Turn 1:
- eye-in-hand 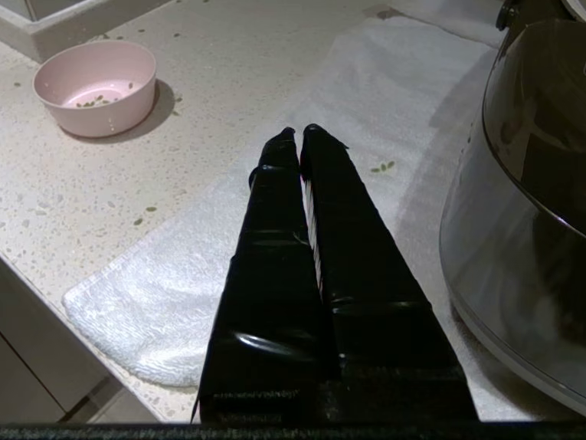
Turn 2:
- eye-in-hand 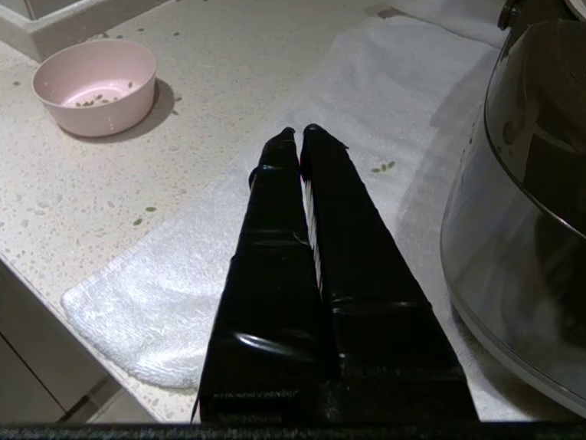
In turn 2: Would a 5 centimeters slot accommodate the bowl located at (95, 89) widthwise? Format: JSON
{"answer": false}
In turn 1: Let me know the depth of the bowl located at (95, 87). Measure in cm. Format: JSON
{"answer_cm": 53.4}
